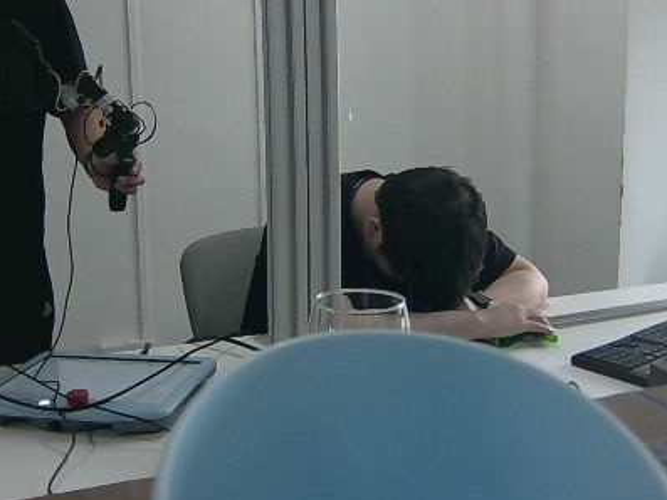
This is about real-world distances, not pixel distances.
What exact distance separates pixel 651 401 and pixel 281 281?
44.3 cm

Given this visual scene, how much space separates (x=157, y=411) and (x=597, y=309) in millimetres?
924

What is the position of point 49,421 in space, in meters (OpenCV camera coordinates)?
(-0.370, 0.224, 1.028)

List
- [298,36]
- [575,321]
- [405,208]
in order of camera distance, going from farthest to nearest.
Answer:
[575,321], [405,208], [298,36]

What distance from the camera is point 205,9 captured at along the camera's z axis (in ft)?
8.198

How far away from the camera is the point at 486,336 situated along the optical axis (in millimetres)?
1361

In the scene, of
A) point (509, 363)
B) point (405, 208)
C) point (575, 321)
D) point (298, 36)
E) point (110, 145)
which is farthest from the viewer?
point (575, 321)

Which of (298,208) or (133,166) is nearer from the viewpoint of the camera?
(298,208)

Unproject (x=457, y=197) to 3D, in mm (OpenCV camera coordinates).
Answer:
(214, -92, 1350)

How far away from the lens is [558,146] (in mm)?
2602

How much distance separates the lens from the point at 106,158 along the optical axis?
1.385m

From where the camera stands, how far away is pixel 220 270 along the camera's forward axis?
1711 millimetres

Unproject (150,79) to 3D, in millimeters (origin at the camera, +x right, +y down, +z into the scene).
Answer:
(-588, -548, 2476)

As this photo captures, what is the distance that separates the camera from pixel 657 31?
2.345 m

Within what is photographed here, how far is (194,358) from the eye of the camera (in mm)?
1216

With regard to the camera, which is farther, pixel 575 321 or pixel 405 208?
pixel 575 321

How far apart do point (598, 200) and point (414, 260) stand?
132.4 centimetres

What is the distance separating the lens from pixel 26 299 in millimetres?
1583

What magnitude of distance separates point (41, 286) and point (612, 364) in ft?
3.665

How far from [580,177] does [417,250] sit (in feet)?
4.474

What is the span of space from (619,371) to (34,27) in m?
1.184

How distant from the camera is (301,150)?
682 mm

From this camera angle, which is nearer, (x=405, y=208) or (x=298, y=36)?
(x=298, y=36)
